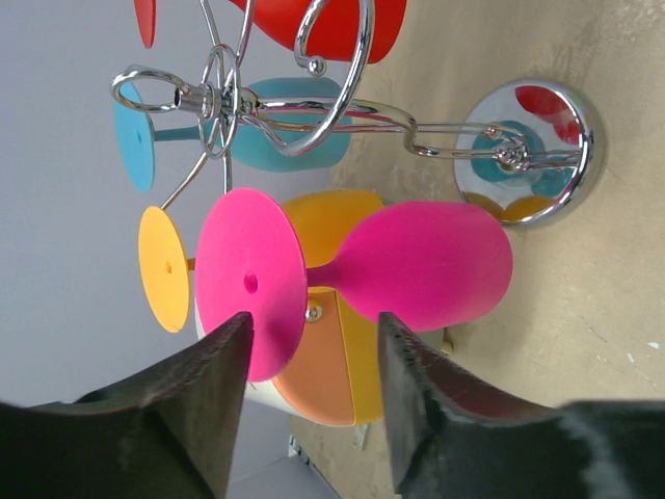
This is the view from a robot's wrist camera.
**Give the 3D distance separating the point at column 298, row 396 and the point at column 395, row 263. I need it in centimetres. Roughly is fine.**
19 centimetres

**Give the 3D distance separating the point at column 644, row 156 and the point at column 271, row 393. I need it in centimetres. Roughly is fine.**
37 centimetres

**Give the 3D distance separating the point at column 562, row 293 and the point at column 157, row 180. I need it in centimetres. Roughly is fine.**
49 centimetres

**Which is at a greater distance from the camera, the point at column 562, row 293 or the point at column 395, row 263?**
the point at column 562, row 293

